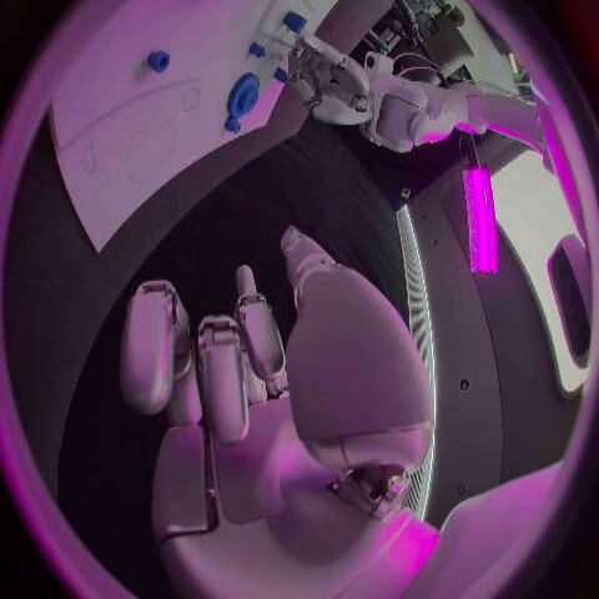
Prompt: How far apart are the surface at (x=407, y=189) and the surface at (x=214, y=176) in real space, point to point? [m]
Response: 3.083

Prompt: How far away from the viewer does the surface at (x=407, y=189) sit? [m]
Response: 2.224

Prompt: Checking: how far is the surface at (x=199, y=140) from my camera right now? [m]
Response: 0.173

Prompt: How far is the surface at (x=196, y=191) from where the picture was taken? [m]
Response: 0.266

Prompt: what is distance of the surface at (x=174, y=139) to the camera
[m]
Response: 0.131

Prompt: How far apart are the surface at (x=174, y=139) and the surface at (x=196, y=191) in real space, point to point? [m]
Response: 0.144

Prompt: What is the depth value of the surface at (x=214, y=176)? [m]
Response: 0.292

Prompt: From where the camera sits, does the surface at (x=215, y=127) lie nearer than the surface at (x=175, y=147)?
Response: No.

